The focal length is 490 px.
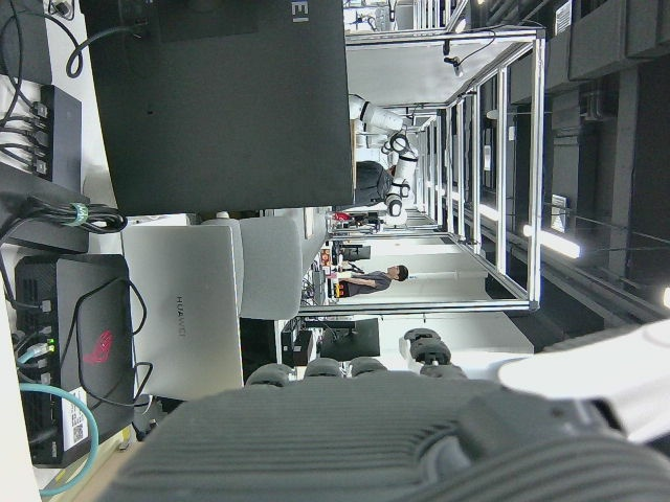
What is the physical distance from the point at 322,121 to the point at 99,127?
0.34 metres

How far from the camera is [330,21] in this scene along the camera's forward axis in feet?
1.99

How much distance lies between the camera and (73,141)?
0.66 meters

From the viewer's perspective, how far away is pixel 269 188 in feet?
2.20

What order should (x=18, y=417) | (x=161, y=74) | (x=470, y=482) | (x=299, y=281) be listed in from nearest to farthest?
(x=470, y=482) < (x=18, y=417) < (x=161, y=74) < (x=299, y=281)

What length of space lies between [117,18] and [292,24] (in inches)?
8.84

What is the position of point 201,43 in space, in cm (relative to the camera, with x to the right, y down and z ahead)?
(-17.3, -27.2, 62.3)

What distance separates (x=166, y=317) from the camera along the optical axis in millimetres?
809

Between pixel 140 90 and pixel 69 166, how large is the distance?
5.58 inches

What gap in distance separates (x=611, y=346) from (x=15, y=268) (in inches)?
25.18

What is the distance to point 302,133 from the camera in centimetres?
64.5

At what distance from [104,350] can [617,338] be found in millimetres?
671

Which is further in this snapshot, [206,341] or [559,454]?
[206,341]

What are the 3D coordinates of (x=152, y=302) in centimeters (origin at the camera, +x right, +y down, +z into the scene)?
(-30.5, 8.0, 80.4)

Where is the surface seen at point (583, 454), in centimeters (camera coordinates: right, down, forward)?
(3.3, 2.7, 6.5)

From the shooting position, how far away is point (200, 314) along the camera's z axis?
798 mm

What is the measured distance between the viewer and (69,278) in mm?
620

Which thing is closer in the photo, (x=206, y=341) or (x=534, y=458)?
(x=534, y=458)

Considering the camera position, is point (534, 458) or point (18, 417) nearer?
point (534, 458)

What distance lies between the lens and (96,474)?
69.1 centimetres

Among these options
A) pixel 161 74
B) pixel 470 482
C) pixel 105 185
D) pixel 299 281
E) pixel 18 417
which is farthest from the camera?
pixel 299 281

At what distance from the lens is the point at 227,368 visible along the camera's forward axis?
0.82 metres
